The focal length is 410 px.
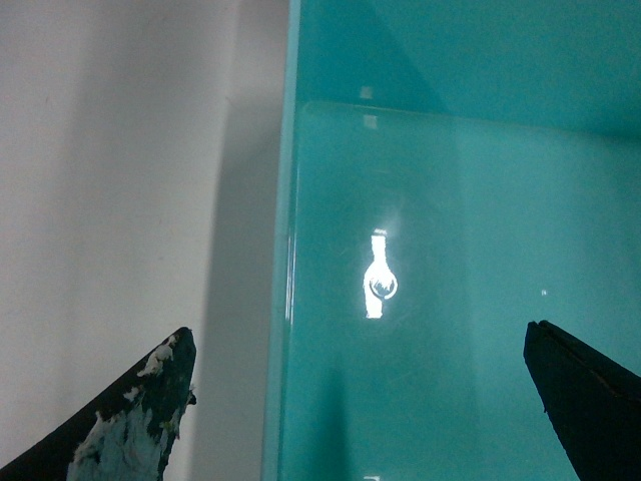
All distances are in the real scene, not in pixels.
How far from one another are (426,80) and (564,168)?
0.361 ft

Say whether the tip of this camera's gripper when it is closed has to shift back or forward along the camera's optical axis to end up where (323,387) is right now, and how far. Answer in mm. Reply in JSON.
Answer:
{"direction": "forward", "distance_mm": 98}

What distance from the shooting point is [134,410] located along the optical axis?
73 millimetres

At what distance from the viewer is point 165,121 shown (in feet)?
0.754

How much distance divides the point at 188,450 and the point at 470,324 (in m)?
0.155

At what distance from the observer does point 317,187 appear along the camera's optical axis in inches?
8.96

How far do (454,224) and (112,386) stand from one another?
0.653 feet

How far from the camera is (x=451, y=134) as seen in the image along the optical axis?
0.250 m

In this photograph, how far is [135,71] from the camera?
237 millimetres

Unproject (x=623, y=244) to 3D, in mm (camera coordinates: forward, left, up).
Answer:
(249, -186, 3)

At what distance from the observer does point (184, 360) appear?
0.093 metres

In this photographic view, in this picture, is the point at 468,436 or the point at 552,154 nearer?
the point at 468,436

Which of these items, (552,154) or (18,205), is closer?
(18,205)

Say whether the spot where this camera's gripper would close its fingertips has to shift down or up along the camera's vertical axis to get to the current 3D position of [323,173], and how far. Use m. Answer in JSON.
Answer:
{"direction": "up", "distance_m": 0.065}

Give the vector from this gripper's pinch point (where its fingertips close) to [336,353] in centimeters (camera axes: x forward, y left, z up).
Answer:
(10.3, 0.4, -3.0)

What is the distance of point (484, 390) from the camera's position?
0.209 m

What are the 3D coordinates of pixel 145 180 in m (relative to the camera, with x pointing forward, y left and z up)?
(0.218, 0.098, 0.037)

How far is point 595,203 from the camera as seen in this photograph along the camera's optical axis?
0.253 metres

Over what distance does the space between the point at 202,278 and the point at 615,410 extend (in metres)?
0.178

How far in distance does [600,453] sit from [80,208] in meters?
0.232

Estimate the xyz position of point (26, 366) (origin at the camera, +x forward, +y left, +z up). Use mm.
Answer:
(185, 138, -55)

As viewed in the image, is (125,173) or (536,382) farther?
(125,173)

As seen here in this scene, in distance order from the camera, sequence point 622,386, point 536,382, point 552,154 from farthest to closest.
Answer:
point 552,154
point 536,382
point 622,386

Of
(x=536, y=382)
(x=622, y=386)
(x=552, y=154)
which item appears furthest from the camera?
(x=552, y=154)

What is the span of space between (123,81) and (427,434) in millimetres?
256

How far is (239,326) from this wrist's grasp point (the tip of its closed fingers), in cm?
11.6

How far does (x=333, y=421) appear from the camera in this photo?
19.4 cm
